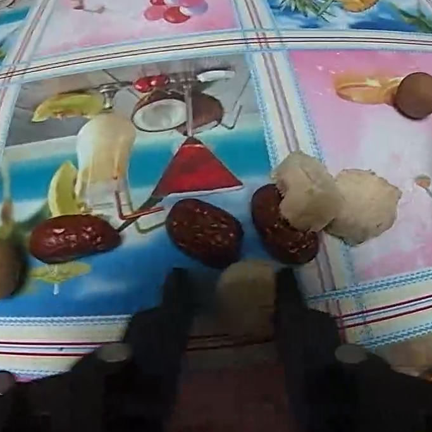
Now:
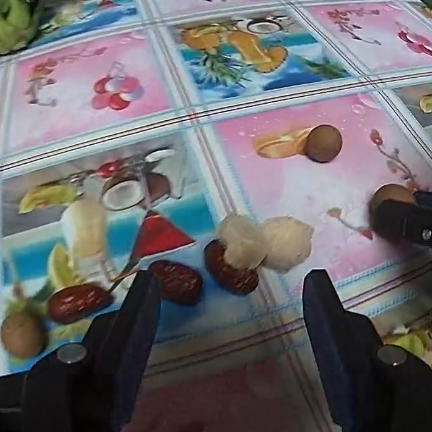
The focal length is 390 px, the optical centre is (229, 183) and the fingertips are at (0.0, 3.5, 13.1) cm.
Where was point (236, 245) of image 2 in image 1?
[301, 192]
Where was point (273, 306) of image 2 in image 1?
[331, 288]
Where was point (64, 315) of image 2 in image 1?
[51, 251]
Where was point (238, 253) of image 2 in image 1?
[301, 204]
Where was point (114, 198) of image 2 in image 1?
[148, 116]
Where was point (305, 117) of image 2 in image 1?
[395, 65]
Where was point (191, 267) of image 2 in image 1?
[231, 216]
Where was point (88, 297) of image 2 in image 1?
[85, 232]
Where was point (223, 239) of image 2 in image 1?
[283, 183]
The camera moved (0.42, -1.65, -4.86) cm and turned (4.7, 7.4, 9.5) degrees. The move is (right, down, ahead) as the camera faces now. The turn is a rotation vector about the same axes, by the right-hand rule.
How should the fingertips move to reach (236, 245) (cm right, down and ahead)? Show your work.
Same point in image 1: (301, 192)
Lens distortion: small
With the camera's turn undone = (301, 192) rotated by (-4.7, -7.4, -9.5) degrees = (253, 216)
Disparity in y = 216 - 245 = -29 px
Pixels from centre = 216 - 183 = 33 px
Depth = (focal length × move down - pixels from centre × move ahead) / disparity = (390 × (-1.65) - 33 × (-4.86)) / (-29) = (-643.5 - (-160.38)) / (-29) = -483.12 / (-29) = 16.7 cm
Right of the camera = (x - centre x) × depth / focal length = (236 - 229) × 16.7 / 390 = 0.3 cm
Down from the camera = (y - centre y) × depth / focal length = (245 - 183) × 16.7 / 390 = 2.7 cm
Offset = (right, down, depth) - fingertips = (0.3, 2.7, 16.7) - (0.0, 3.5, 13.1) = (0.3, -0.8, 3.6) cm
Would closing now pinch that exact spot? no
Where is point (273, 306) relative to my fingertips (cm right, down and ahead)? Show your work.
Same point in image 1: (331, 288)
Lens distortion: too large to triangulate
Estimated depth ≈ 17.8 cm
Right of the camera ≈ 2.1 cm
Down from the camera ≈ 5.8 cm
Offset = (right, down, depth) - fingertips = (2.1, 5.8, 17.8) - (0.0, 3.5, 13.1) = (2.1, 2.3, 4.7) cm
Would closing now pinch that exact spot? no
